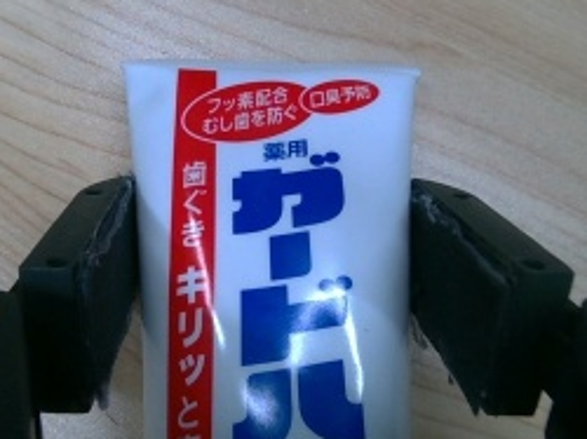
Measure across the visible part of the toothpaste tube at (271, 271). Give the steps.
Actual span ≈ 4.0 cm
Endpoints: (142, 271), (407, 271)
Span in the image = 407 - 142 = 265 px
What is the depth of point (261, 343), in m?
0.079
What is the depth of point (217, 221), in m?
0.087
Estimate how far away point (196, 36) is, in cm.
11.8
